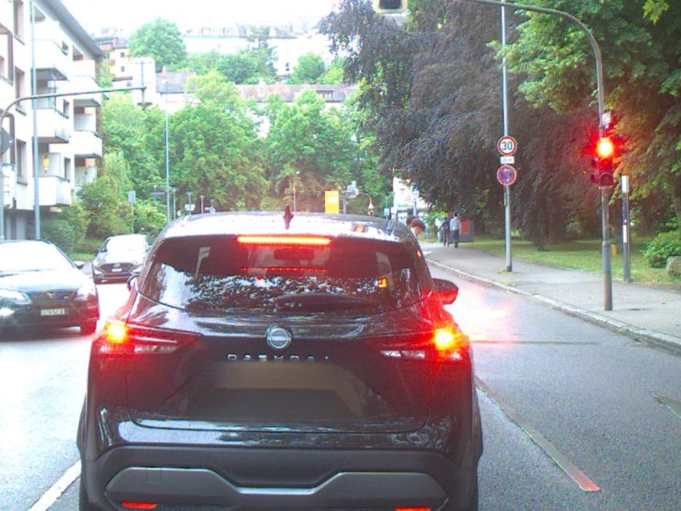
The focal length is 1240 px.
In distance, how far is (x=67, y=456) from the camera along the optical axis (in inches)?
335

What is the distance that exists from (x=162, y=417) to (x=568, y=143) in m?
49.0

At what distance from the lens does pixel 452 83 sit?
48.7 meters

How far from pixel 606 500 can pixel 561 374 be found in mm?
6422

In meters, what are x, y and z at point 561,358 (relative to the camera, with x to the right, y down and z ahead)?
(2.79, 1.24, 15.66)

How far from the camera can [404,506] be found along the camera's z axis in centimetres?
514

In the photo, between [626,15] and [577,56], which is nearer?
[577,56]

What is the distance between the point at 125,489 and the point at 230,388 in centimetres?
57

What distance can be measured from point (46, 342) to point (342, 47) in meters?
47.7

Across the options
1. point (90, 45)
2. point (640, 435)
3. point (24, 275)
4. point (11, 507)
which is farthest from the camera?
point (90, 45)

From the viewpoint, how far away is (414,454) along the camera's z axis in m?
5.09

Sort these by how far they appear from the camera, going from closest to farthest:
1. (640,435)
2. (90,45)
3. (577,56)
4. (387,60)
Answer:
(640,435) → (577,56) → (387,60) → (90,45)

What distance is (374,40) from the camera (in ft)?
205

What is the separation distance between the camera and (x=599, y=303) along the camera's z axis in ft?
82.0

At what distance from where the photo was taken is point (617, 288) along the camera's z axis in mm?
28835

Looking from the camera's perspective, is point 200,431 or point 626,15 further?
point 626,15

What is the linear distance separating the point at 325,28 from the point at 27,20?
17665mm

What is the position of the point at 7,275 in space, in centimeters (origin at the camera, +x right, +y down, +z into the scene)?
(-500, 29, 1856)

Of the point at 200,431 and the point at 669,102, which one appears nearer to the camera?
the point at 200,431

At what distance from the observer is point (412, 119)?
57722 mm

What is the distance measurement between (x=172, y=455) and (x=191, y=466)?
9 centimetres

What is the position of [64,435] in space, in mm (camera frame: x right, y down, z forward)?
(-2084, 1299, 9384)

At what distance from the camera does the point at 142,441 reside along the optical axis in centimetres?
511
